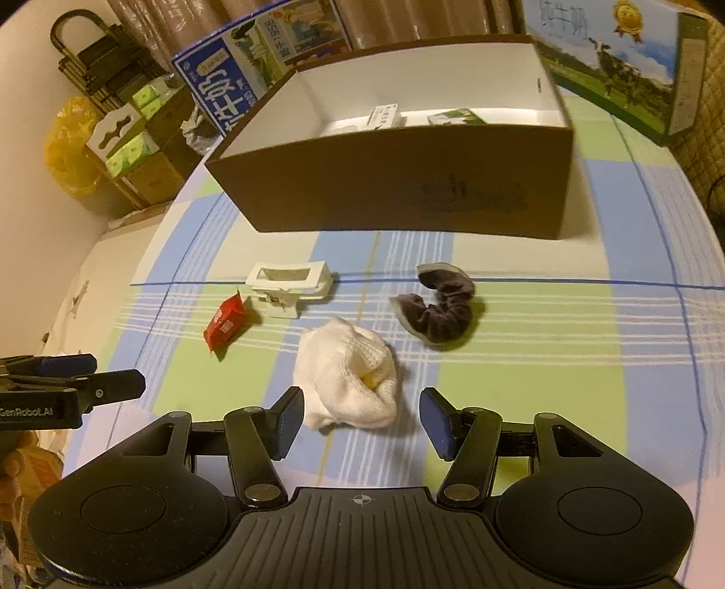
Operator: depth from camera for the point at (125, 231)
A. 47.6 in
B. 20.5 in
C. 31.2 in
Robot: A.
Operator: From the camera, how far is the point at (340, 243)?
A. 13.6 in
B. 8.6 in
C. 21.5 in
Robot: A.
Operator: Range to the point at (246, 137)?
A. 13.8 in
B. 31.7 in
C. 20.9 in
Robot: A.
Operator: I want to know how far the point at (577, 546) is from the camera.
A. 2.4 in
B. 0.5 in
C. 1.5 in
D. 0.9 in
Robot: C.
